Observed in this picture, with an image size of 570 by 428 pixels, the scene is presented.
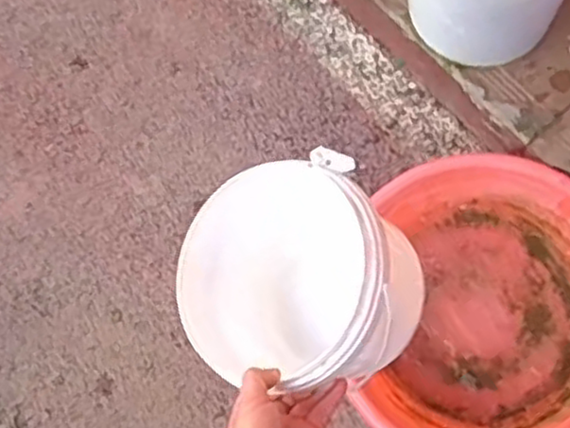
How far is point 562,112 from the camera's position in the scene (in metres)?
1.219

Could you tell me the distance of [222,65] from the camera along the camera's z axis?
1.494 metres

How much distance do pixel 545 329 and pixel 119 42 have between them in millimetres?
1017

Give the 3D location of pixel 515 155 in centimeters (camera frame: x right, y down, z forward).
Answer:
(40.1, -10.1, 123.3)

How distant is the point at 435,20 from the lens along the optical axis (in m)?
1.221

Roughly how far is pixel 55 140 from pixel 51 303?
32.5 cm

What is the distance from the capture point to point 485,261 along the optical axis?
132.5 centimetres

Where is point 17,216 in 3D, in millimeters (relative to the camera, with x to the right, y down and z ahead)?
(-518, 4, 1474)

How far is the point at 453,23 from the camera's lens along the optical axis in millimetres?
1211

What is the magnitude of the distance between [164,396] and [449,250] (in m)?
0.595

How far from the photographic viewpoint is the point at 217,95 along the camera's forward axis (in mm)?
1482

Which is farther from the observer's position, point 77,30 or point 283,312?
point 77,30

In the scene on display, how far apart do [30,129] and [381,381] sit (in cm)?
85.6

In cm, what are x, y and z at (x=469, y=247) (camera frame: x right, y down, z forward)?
(34.5, 6.2, 133.3)

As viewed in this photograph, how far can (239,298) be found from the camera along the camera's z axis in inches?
29.21

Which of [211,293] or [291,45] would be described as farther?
[291,45]

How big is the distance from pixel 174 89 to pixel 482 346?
0.784 metres

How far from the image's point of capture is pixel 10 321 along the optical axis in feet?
4.691

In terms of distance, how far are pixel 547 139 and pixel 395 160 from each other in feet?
1.017

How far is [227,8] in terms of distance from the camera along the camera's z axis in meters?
1.517
